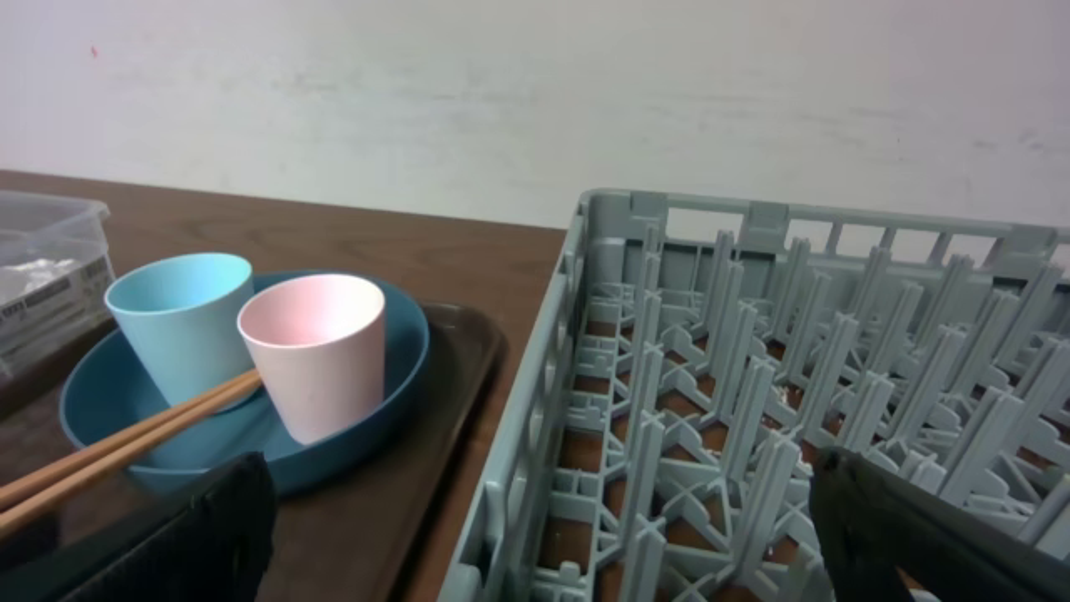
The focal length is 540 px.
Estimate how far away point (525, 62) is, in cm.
55.4
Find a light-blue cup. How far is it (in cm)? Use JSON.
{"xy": [164, 316], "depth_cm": 28.6}
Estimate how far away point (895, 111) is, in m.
0.500
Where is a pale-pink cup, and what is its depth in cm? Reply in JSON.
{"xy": [313, 320], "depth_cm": 32.5}
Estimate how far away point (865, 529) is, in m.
0.080
